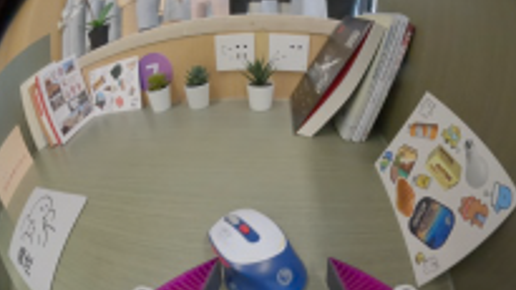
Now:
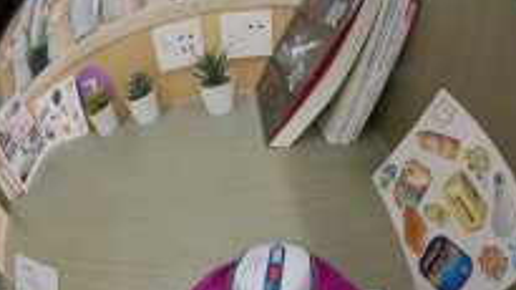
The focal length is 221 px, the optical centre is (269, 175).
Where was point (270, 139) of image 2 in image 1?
[296, 129]
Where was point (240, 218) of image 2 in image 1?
[267, 173]
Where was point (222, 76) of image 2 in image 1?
[266, 81]
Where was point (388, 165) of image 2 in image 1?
[387, 152]
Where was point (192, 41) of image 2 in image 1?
[246, 51]
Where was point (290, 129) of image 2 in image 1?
[313, 123]
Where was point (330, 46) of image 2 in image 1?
[346, 61]
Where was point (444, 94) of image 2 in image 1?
[428, 95]
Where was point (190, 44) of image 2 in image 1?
[244, 52]
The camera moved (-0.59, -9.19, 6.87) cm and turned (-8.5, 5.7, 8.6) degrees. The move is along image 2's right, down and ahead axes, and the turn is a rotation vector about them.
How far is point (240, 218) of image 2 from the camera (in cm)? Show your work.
In image 1: (267, 173)
Lens distortion: small
Corrected for the turn = (267, 173) rotated by (8.5, -5.7, -8.6) degrees = (242, 142)
Disparity in y = 142 − 218 = -76 px
Pixels from centre = 142 − 175 = -33 px
Depth = (focal length × move down − pixels from centre × move ahead) / disparity = (221 × (-9.19) − (-33) × 6.87) / (-76) = (-2030.99 − (-226.71)) / (-76) = -1804.28 / (-76) = 23.7 cm
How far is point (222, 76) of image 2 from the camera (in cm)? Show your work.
In image 1: (266, 81)
Lens distortion: too large to triangulate
Estimated depth ≈ 33.9 cm
